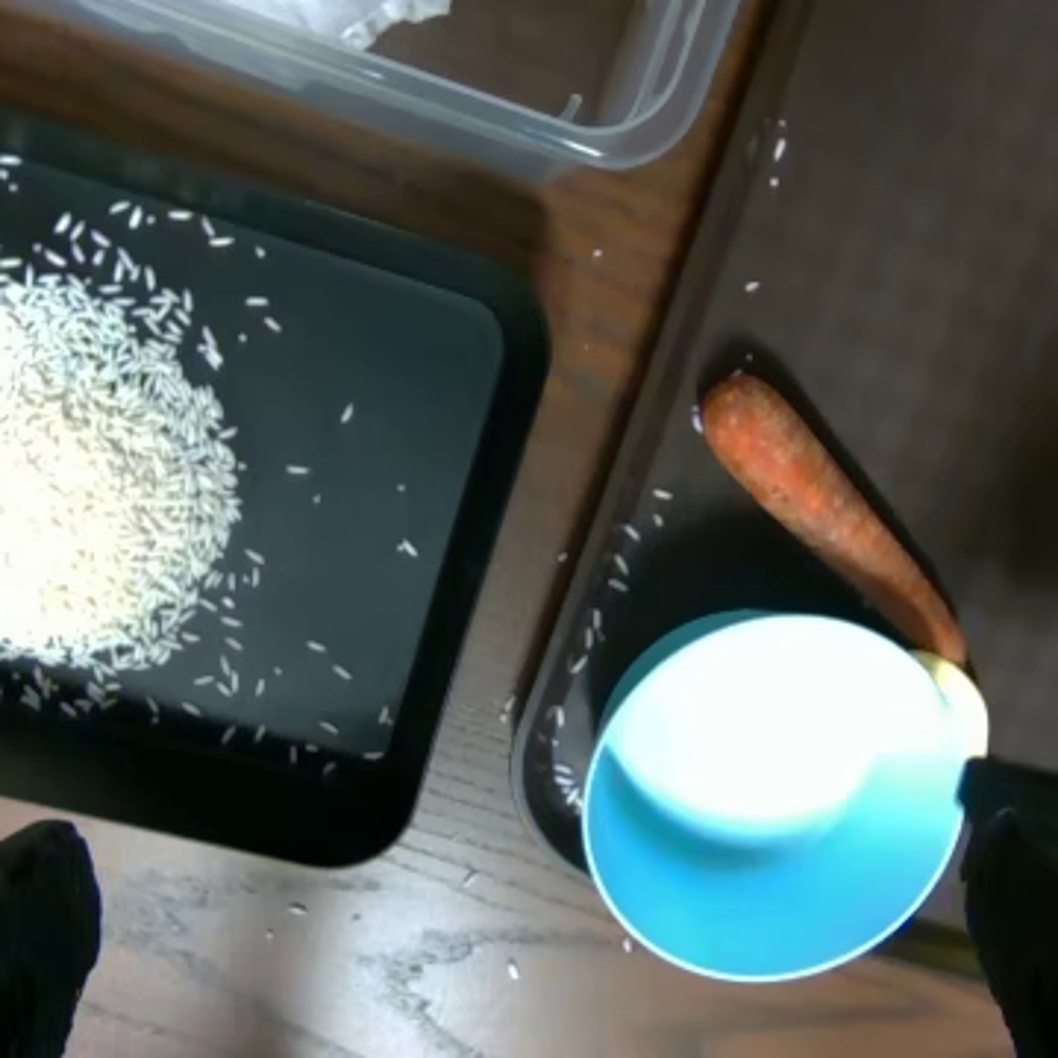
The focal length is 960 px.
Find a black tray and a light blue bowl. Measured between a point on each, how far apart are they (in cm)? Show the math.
Black tray: pixel (409, 342), depth ≈ 29.8 cm
Light blue bowl: pixel (789, 747), depth ≈ 32.7 cm
Offset across the image ≈ 18.4 cm
Depth offset = 32.7 − 29.8 = 2.9 cm
Straight-line distance = √(offset across the image² + depth offset²) = √(18.4² + 2.9²) = 18.6 cm
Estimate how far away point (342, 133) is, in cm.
28.7
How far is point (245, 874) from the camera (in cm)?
33.0
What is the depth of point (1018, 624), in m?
0.334
